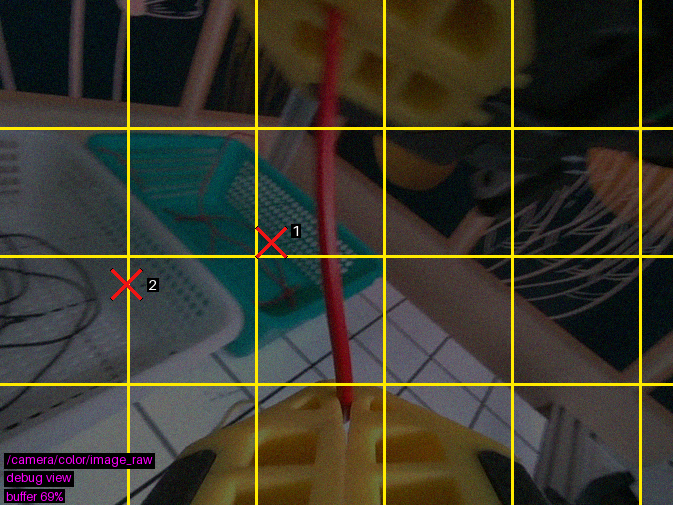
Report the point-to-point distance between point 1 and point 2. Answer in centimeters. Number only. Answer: 26.3
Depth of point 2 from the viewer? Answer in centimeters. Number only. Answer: 44.1
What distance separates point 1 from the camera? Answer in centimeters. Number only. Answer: 66.8
